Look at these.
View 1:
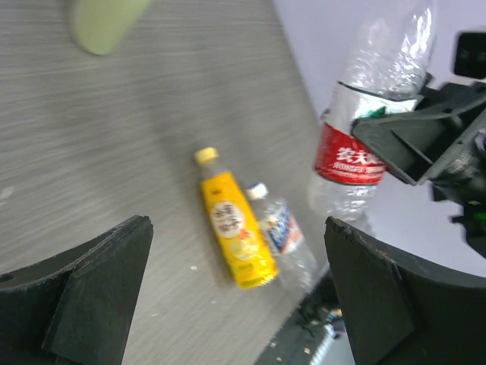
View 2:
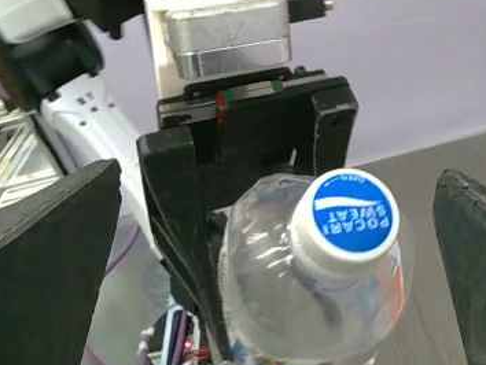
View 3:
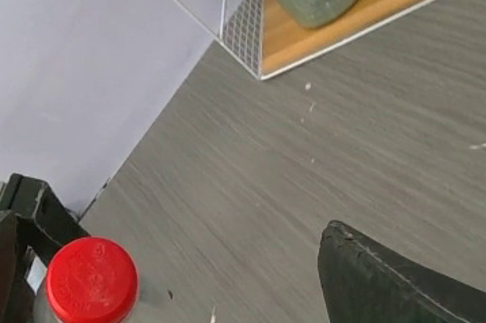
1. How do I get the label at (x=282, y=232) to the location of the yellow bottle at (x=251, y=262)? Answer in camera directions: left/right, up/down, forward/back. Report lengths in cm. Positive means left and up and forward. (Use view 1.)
[5.3, -3.3, -5.8]
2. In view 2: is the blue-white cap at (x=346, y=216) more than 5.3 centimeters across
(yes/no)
No
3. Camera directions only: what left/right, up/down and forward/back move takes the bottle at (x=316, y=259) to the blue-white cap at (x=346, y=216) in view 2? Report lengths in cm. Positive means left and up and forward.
[-0.8, 1.3, -0.3]
